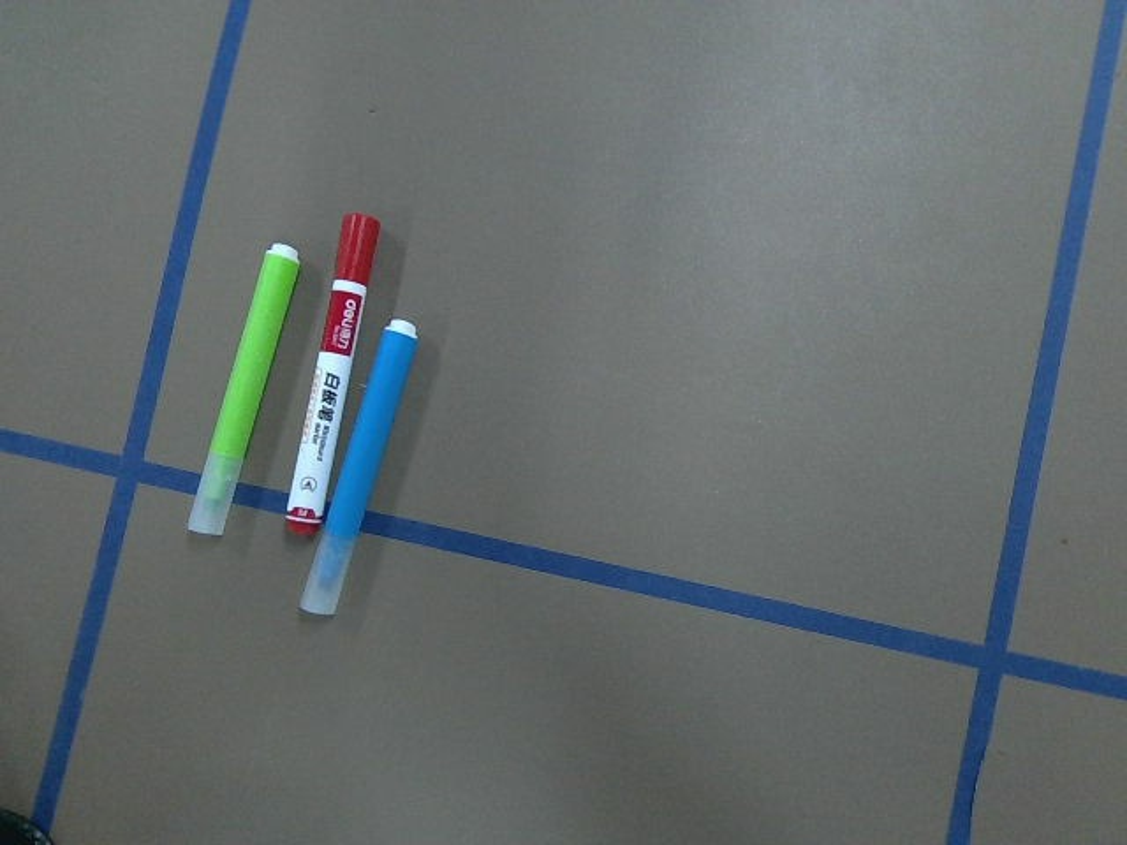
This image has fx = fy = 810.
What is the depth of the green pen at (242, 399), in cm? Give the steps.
Real span ≈ 13.5 cm
Edges: (204, 532), (287, 245)
Apparent span = √((287 − 204)² + (532 − 245)²) = 299 px
Depth = focal length × real span ÷ apparent span = 810 × 13.5 ÷ 299 = 36.6 cm
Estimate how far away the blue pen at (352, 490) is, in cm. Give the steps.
Real span ≈ 13.4 cm
Edges: (315, 614), (405, 321)
Apparent span = √((405 − 315)² + (614 − 321)²) = 307 px
Depth = focal length × real span ÷ apparent span = 810 × 13.4 ÷ 307 = 35.4 cm
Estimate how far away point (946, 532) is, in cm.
35.8
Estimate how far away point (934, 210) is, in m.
0.367
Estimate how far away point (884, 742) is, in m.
0.352
